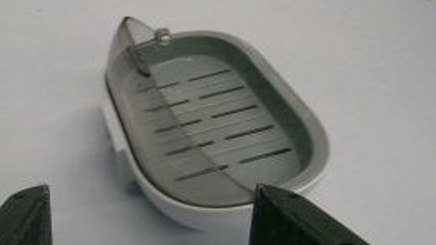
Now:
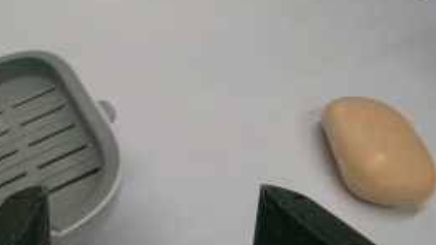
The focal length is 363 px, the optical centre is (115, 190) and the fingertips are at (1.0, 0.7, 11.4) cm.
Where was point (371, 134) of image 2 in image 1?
out of view
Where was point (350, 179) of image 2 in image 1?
out of view
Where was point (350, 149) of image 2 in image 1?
out of view
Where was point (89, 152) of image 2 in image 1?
[276, 132]
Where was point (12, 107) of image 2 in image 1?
[188, 80]
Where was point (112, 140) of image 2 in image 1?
[316, 123]
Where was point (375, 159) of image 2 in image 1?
out of view
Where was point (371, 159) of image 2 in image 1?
out of view
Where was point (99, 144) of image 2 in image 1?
[301, 124]
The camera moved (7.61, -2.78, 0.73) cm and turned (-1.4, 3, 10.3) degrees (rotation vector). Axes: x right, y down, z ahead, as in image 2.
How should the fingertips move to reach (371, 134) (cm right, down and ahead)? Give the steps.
In image 1: out of view, so can't triangulate
Depth ≈ 22.6 cm
Right of the camera ≈ 16.2 cm
Down from the camera ≈ -3.5 cm
Offset = (right, down, depth) - fingertips = (16.2, -3.5, 22.6) - (1.0, 0.7, 11.4) = (15.2, -4.2, 11.2) cm
Between the fingers? no
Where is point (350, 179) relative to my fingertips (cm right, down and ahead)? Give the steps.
In image 1: out of view, so can't triangulate
Depth ≈ 21.7 cm
Right of the camera ≈ 14.2 cm
Down from the camera ≈ -0.7 cm
Offset = (right, down, depth) - fingertips = (14.2, -0.7, 21.7) - (1.0, 0.7, 11.4) = (13.2, -1.4, 10.3) cm
Between the fingers? no
